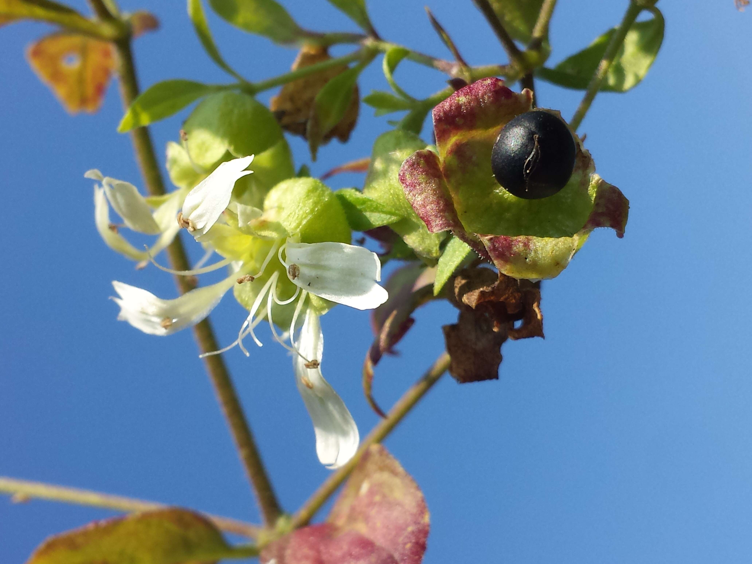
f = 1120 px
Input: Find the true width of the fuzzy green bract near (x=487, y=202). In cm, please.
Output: About 1.8 centimetres.
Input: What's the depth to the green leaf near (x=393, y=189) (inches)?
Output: About 3.9 inches.
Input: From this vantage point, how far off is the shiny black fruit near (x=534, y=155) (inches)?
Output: About 3.5 inches.
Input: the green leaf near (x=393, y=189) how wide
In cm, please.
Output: About 0.7 centimetres.
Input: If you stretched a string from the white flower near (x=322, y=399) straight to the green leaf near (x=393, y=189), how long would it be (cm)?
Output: About 2.1 centimetres.
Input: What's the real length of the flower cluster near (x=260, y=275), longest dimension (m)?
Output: About 0.034 metres.
